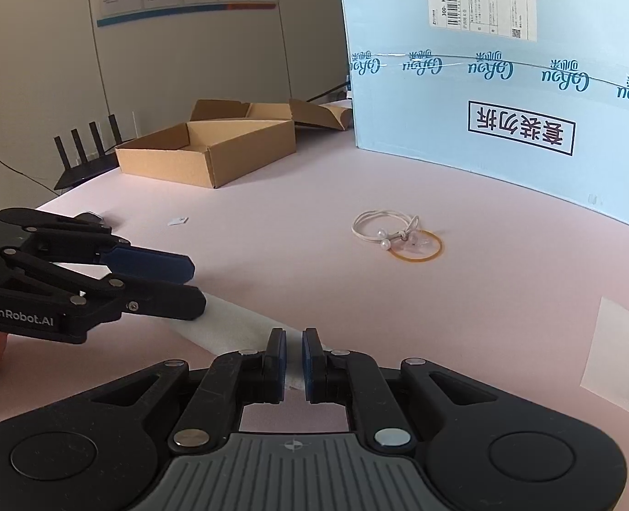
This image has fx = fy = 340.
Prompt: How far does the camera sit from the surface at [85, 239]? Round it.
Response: Looks like 18 centimetres.

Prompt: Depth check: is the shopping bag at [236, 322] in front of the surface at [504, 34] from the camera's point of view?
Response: yes

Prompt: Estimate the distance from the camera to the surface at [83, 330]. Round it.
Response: Depth: 11 centimetres.

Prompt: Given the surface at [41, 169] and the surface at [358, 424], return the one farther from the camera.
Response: Probably the surface at [41, 169].

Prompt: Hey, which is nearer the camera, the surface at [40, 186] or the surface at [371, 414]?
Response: The surface at [371, 414].

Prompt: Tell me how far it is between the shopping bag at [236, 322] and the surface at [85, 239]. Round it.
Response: Somewhere around 12 centimetres.

